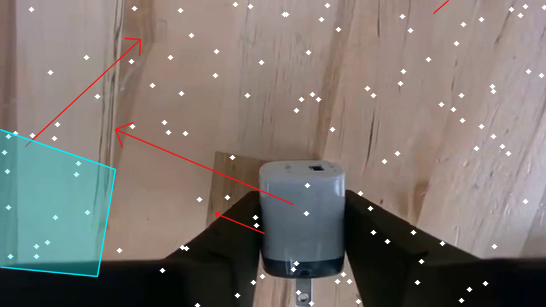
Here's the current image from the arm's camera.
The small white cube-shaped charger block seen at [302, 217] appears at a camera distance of 3.5 inches.
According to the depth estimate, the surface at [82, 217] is 5.0 inches from the camera.
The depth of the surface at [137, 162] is 4.8 inches.
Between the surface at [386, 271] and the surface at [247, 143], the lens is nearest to the surface at [386, 271].
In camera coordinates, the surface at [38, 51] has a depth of 4.6 inches.
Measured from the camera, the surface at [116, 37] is 4.5 inches away.
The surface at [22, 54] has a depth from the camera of 4.6 inches.
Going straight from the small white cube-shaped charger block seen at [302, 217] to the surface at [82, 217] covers 4.2 inches.
